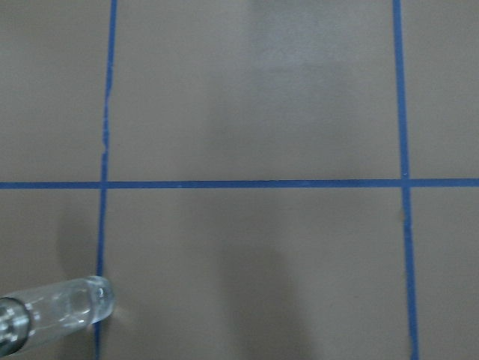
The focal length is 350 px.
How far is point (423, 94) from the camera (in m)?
0.434
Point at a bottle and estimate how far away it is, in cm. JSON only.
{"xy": [39, 315], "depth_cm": 34.7}
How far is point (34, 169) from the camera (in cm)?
51.0
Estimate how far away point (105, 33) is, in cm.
51.6
